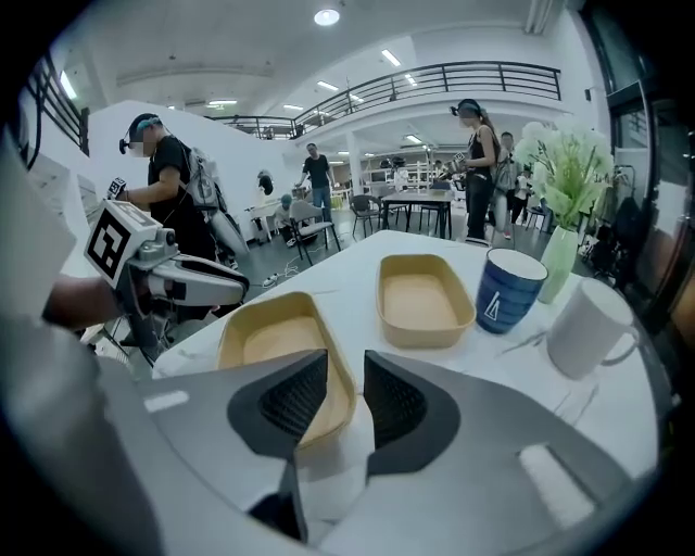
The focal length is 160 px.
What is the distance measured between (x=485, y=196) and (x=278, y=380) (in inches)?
66.03

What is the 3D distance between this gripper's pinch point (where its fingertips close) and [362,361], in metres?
0.088

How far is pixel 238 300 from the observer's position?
0.167 meters

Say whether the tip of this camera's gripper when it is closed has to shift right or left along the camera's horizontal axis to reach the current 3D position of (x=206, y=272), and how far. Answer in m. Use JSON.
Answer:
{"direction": "left", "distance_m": 0.163}

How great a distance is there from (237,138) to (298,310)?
14.677ft

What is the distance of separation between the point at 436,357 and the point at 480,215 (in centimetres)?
153.0

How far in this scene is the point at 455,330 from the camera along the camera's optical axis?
147 millimetres

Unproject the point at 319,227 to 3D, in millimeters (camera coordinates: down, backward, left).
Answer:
(-558, -2007, 357)

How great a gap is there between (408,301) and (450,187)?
289.0cm

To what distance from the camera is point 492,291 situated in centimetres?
14.9

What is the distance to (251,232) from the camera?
3272 millimetres

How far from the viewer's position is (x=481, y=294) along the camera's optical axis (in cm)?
17.0

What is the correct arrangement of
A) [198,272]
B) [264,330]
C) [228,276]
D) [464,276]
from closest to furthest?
1. [198,272]
2. [228,276]
3. [264,330]
4. [464,276]

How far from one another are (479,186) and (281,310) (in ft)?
5.330

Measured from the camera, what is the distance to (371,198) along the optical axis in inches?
105.48

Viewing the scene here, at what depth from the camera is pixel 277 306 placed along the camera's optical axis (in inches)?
8.67

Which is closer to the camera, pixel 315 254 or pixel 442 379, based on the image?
pixel 442 379

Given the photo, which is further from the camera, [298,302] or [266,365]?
[298,302]

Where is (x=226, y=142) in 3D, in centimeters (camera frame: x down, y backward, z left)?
(-268.3, -239.9, 252.8)

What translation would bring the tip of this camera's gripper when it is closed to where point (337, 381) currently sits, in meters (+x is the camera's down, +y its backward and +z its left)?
(0.062, -0.046, 0.005)

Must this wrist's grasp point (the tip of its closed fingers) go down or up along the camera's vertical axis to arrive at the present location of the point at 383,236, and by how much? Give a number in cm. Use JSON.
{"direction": "up", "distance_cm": 16.8}

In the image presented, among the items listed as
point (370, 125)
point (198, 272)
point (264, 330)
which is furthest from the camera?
point (370, 125)

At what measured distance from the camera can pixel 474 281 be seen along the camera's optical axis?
0.861 ft

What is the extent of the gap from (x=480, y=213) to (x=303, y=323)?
160.1 cm

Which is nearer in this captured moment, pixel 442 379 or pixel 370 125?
pixel 442 379

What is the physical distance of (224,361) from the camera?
0.146 m

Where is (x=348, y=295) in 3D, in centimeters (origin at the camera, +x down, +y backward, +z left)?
(4.2, -28.3, 0.0)
